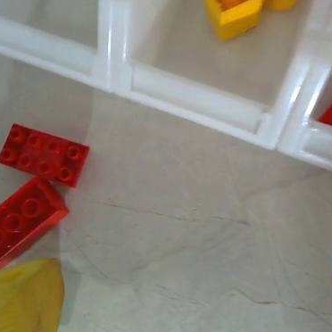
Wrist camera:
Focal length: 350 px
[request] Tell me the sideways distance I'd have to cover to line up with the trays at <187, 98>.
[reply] 0.5 centimetres left
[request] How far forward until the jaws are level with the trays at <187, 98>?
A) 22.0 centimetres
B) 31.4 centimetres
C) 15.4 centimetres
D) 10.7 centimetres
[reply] C)
